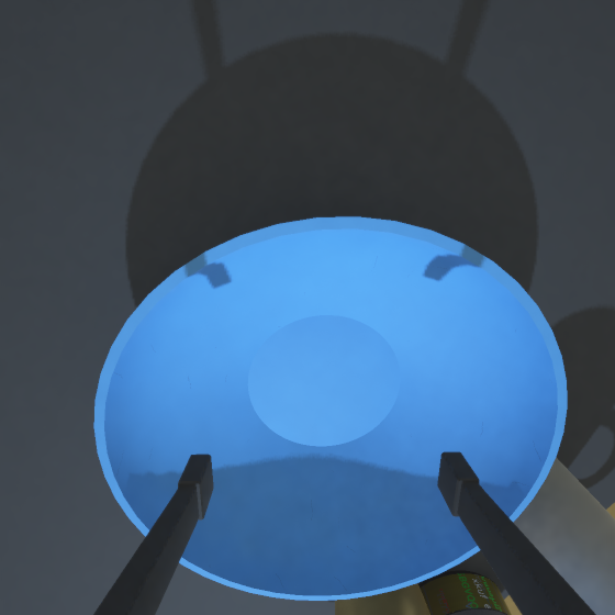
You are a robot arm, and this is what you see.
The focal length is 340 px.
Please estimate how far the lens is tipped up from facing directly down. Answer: 21°
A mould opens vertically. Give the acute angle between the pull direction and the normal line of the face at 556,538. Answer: 90°
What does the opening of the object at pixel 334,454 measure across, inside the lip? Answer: 8.5 inches
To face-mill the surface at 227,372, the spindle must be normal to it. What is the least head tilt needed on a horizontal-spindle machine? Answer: 61°
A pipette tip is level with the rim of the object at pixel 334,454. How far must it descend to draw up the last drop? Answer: 2.3 inches
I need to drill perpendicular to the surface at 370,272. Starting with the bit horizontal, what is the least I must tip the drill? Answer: 52°
